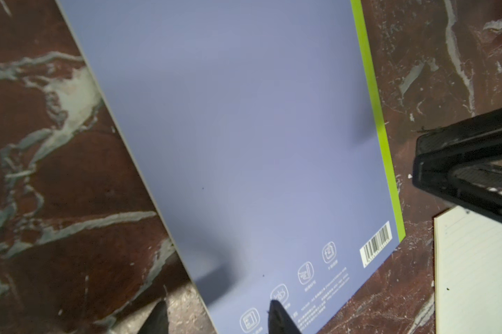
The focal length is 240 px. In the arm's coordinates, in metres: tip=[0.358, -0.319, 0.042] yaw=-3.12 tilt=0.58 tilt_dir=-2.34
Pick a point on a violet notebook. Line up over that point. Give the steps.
Violet notebook: at (228, 58)
Spot straight below the gripper: (200, 286)
Offset right in the image ≈ 0.014 m
Offset up in the image ≈ 0.100 m
Image right, in the arm's axes = (cos(yaw), sin(yaw)) = (cos(-3.12), sin(-3.12)) = (-1.000, -0.022)
Image up, in the arm's axes = (-sin(yaw), cos(yaw)) = (0.022, -1.000)
Move = offset right · image right + offset up · image up = 0.014 · (-1.000, -0.022) + 0.100 · (0.022, -1.000) = (-0.012, -0.100) m
Target = tip + move = (0.358, -0.319) + (-0.012, -0.100) = (0.346, -0.419) m
Distance to move = √((-0.012)² + (-0.100)²) = 0.101 m
Lined up before the move (within 0.02 m)? 0.101 ≥ 0.02, so no
